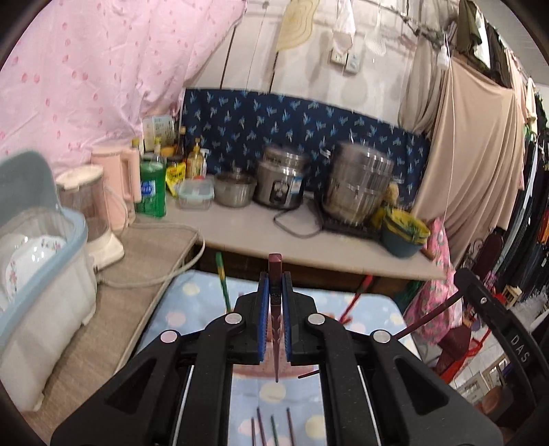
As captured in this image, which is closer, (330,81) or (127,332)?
(127,332)

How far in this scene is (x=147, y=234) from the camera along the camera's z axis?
0.55 metres

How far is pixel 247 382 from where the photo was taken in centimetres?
31.6

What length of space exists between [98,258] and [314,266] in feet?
2.10

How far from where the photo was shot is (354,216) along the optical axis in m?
0.84

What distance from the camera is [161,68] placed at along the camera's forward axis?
638mm

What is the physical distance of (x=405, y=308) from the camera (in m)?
0.90

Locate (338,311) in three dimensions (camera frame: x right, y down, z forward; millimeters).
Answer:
(175, 245, 528)

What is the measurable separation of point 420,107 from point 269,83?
2.984 ft

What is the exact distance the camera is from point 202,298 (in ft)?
1.58

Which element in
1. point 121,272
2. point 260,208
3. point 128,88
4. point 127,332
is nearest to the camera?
point 127,332

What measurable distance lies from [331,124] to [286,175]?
42.5 cm

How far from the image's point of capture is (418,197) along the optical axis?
1010 mm

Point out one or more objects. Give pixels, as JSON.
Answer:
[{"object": "dark red chopstick", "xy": [275, 329]}]

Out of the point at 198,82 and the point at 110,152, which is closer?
the point at 110,152

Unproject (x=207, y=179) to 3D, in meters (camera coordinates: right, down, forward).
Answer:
(-0.381, -0.242, 1.120)

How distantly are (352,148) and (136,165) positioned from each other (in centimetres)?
74.6

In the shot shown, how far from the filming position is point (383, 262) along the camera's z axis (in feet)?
2.42
